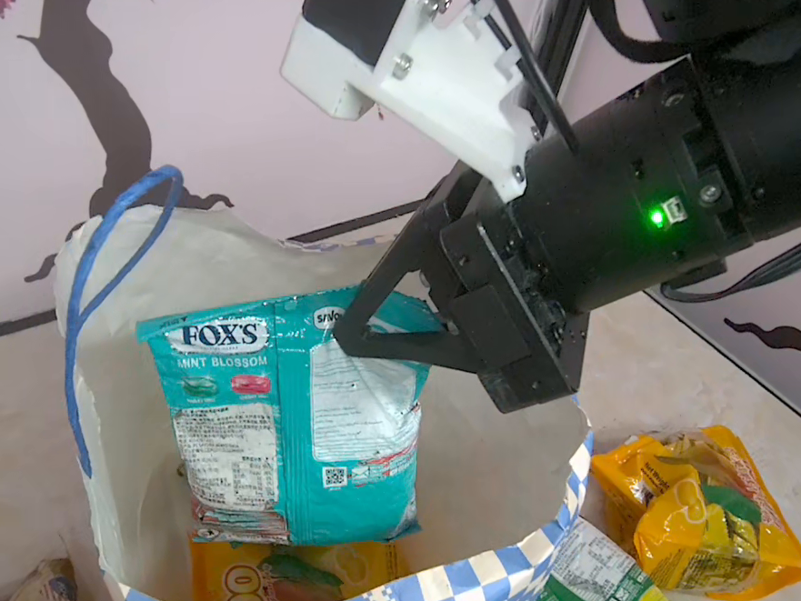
How wide is the yellow-orange packet at (x=694, y=513), so I know how far to open the claw?
1. 8.3 inches 2. 5.0 inches 3. 1.8 inches 4. 3.0 inches
Answer: 2
width check, the teal packet at (x=294, y=422) vs 8 inches: is it wider
1. No 2. Yes
Answer: 1
How far away from the viewer does the teal packet at (x=294, y=422) sit?
1. 11.9 inches 2. 7.4 inches
Answer: 1
